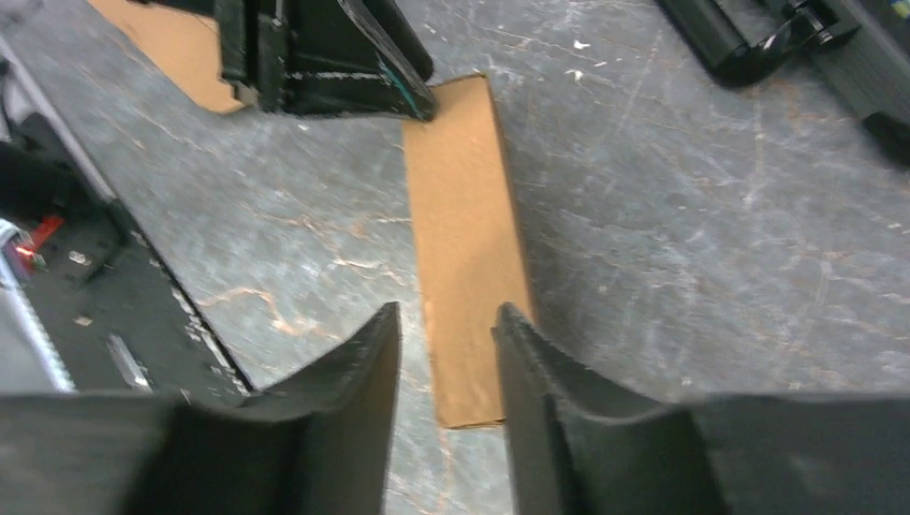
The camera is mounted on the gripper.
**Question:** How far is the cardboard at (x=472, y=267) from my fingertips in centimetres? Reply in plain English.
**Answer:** The distance separating the cardboard at (x=472, y=267) from the fingertips is 7.6cm.

